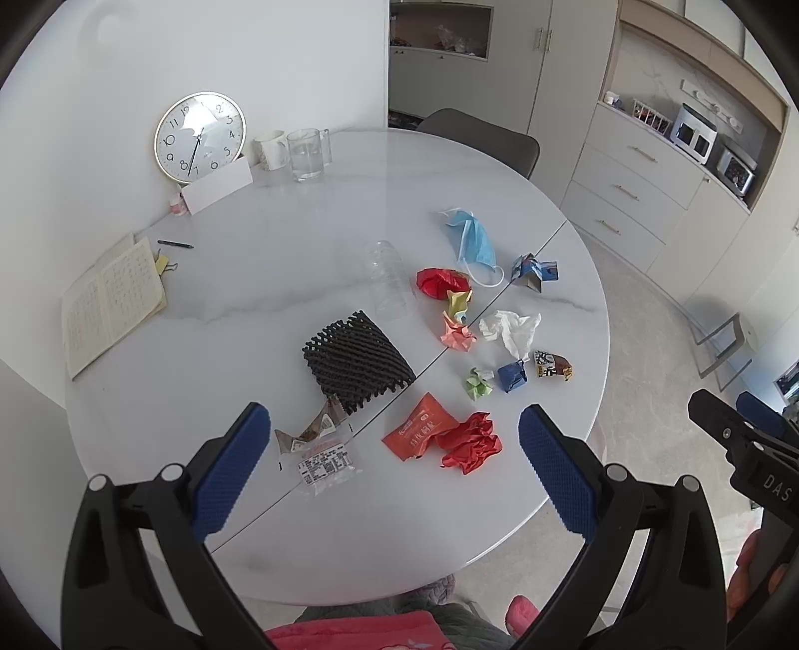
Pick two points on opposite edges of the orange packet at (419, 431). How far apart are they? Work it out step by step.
Real size ≈ 7.9 cm
Endpoints: (396, 455), (443, 408)
Apparent size = √((443 - 396)² + (455 - 408)²) = 66 px
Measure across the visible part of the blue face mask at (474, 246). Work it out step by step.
Real size ≈ 6.1 cm
Endpoints: (458, 254), (489, 240)
Apparent size = √((489 - 458)² + (254 - 240)²) = 34 px
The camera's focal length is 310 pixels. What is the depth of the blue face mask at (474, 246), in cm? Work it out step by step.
Depth = focal length × real size / apparent size = 310 × 6.1 / 34 = 55.6 cm
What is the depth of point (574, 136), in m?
1.41
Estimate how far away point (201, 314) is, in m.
0.45
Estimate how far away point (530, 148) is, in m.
0.73
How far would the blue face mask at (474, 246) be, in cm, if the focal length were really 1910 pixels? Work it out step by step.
Depth = focal length × real size / apparent size = 1910 × 6.1 / 34 = 342.7 cm
